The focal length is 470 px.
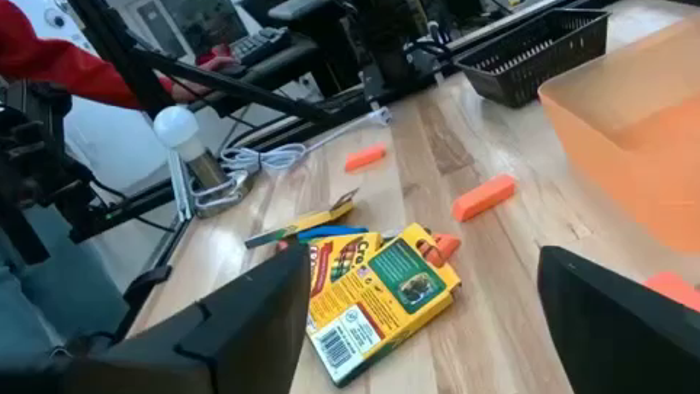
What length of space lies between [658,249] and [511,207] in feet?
0.391

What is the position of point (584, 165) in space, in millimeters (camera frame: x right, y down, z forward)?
(189, -26, 367)

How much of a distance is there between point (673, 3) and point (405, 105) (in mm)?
367

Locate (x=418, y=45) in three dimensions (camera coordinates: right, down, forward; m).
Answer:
(0.110, -0.239, 0.734)

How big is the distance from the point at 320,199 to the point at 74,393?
52.1 centimetres

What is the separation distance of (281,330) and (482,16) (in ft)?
13.771

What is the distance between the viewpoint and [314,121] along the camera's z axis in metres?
0.753

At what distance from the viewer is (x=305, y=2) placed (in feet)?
3.803

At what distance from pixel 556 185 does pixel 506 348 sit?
0.162 m

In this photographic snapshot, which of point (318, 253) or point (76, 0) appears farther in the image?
point (76, 0)

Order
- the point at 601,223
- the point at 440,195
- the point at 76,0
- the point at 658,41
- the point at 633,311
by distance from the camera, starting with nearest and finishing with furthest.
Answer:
the point at 633,311 < the point at 601,223 < the point at 658,41 < the point at 440,195 < the point at 76,0

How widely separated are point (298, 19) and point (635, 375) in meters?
1.186

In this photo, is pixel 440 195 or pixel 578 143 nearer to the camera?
pixel 578 143

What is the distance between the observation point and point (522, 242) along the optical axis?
347 mm

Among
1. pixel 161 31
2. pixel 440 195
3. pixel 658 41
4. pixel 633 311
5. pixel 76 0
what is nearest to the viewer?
pixel 633 311

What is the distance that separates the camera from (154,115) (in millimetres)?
745

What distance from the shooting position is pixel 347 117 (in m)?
0.740

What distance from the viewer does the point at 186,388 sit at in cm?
5.5

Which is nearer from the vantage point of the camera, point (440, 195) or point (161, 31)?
point (440, 195)

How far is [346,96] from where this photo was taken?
2.572ft

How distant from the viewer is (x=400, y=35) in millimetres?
693

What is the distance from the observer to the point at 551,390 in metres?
0.245

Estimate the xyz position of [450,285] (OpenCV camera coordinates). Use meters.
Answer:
(0.069, 0.060, 0.318)
